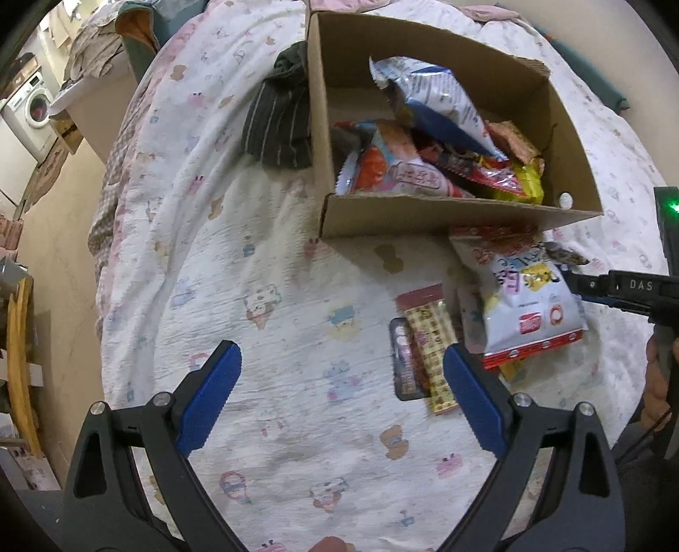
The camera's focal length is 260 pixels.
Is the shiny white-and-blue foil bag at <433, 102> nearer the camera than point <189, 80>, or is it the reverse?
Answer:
The shiny white-and-blue foil bag at <433, 102>.
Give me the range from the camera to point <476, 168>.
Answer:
About 182 mm.
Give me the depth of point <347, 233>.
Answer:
About 200 mm.
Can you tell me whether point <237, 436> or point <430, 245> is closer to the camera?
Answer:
Point <237, 436>.
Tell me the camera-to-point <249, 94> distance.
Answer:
About 239 mm.
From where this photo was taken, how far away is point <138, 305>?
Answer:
About 170 mm.
